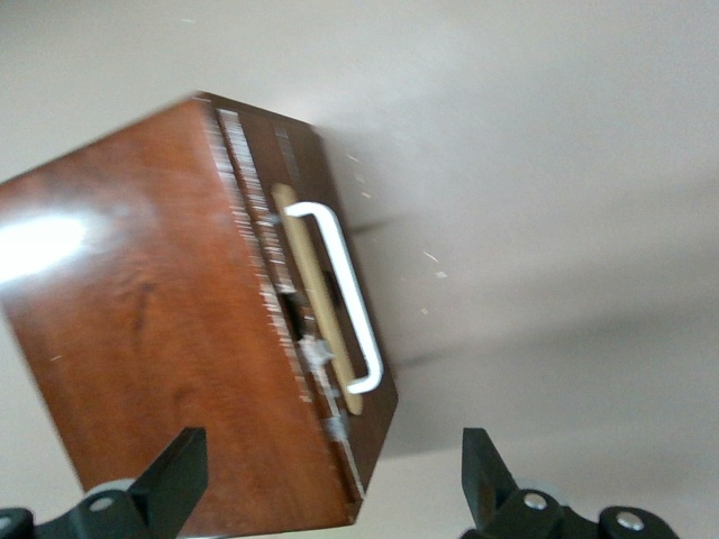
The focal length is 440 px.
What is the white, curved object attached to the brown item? It is a white handle.
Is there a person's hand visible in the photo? No, there is not.
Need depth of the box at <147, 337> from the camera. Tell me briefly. Around 13.7 in.
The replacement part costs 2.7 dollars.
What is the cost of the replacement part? 2.7 dollars.
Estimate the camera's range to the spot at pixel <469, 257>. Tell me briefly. Roughly 18.9 in.
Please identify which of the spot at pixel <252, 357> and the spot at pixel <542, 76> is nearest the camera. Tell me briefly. the spot at pixel <252, 357>
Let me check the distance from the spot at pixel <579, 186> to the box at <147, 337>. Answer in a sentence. It's about 16.7 in.
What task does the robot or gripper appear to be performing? Possibly reaching for the handle.
